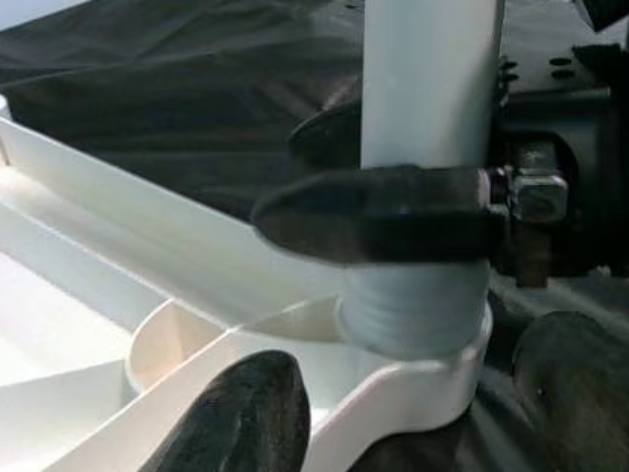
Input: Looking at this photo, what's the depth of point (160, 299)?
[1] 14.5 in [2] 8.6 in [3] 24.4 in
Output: 2
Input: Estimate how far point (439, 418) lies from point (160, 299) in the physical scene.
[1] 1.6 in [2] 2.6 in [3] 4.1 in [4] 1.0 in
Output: 3
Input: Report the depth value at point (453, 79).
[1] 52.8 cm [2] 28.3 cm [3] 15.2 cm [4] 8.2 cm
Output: 3
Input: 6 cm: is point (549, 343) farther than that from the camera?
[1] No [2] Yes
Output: 2
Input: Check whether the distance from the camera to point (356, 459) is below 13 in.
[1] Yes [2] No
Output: 1
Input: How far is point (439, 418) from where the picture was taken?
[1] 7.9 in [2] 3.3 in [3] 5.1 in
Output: 1
